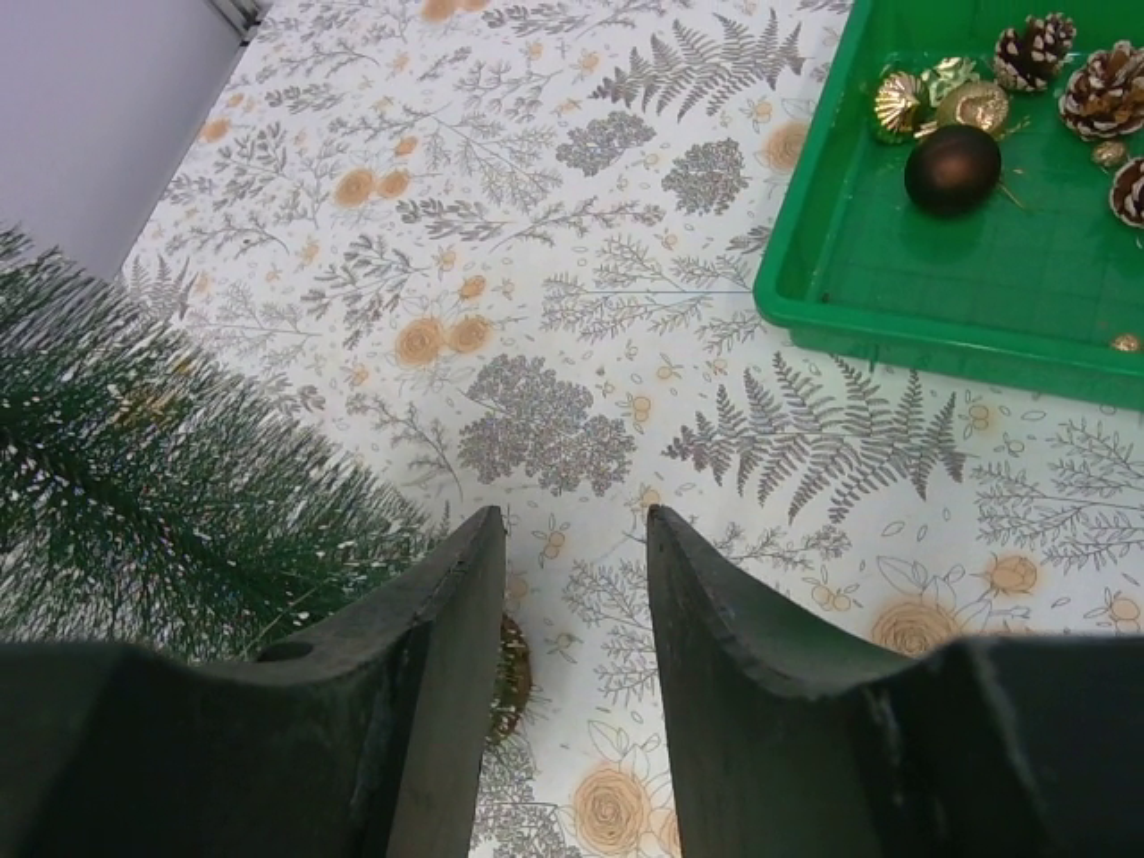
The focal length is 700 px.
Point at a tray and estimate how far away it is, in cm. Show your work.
Position in the image: (1014, 295)
Edges: (783, 204), (1105, 204)
Size in the image = 1105 - 783 = 322 px
Actual size ≈ 17.6 cm
Depth = focal length × actual size / size in the image = 700 × 17.6 / 322 = 38.3 cm
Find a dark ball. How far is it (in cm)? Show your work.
Position in the image: (955, 165)
Edges: (953, 126), (953, 215)
Size in the image = 215 - 126 = 89 px
Actual size ≈ 4.6 cm
Depth = focal length × actual size / size in the image = 700 × 4.6 / 89 = 36.2 cm
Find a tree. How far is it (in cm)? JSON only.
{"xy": [192, 526], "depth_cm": 22.5}
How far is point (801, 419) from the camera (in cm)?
39.1
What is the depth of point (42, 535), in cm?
20.1
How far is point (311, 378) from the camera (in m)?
0.53
